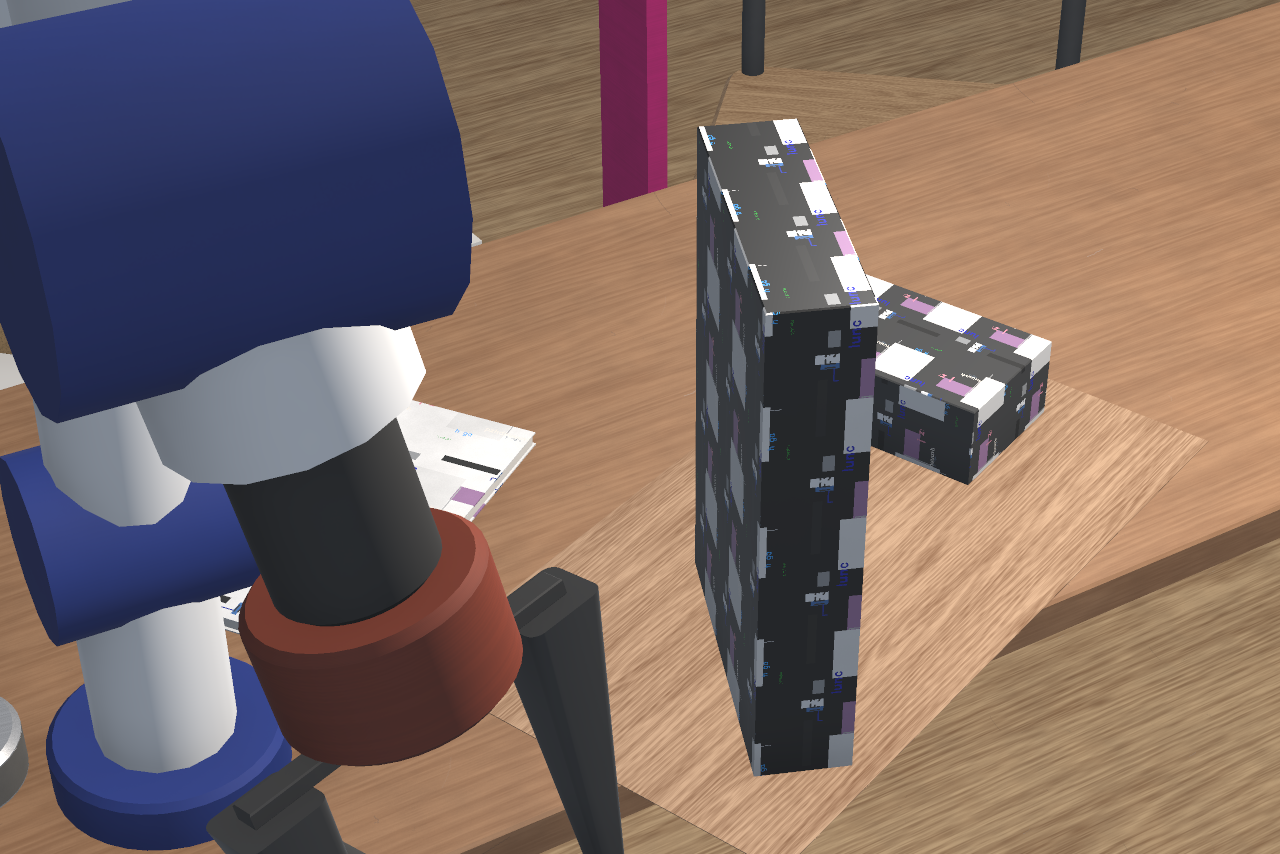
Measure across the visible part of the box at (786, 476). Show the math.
Real size ~ 36.2 cm
Endpoints: (785, 772), (788, 119)
Size in the image = sqrt((788 - 785)**2 + (772 - 119)**2) = 653 px
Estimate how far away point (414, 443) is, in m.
1.56
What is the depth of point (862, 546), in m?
1.23
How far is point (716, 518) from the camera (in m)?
1.36
